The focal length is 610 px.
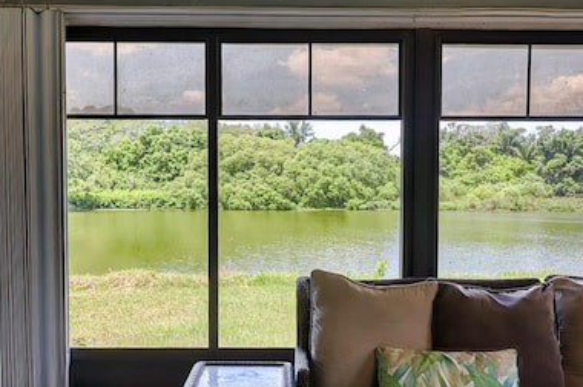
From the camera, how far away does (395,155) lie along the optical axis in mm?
3631

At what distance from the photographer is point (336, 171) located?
11.9ft

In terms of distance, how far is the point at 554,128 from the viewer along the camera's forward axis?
3.64 metres

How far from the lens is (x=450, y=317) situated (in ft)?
9.10

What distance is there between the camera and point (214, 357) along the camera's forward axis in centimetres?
354

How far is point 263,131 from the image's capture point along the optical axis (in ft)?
11.7

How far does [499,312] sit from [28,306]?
2.47 m

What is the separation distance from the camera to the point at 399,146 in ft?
11.9

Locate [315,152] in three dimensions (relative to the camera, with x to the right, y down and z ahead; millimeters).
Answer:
(137, -236, 3605)

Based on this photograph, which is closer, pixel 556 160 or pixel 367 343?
pixel 367 343

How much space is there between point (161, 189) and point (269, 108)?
79cm

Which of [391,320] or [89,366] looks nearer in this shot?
[391,320]

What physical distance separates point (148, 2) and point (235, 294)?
176 centimetres

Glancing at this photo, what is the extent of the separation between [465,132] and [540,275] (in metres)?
0.97

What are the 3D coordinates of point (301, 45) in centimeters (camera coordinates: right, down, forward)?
(5, -85, 358)

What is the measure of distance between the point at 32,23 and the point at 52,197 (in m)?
0.95

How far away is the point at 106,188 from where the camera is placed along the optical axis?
3.55m

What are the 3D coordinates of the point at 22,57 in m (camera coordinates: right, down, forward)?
(-1.48, -0.74, 3.32)

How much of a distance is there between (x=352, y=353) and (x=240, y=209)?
1261 mm

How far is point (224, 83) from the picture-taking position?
3.57 metres

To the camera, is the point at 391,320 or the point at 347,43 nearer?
the point at 391,320
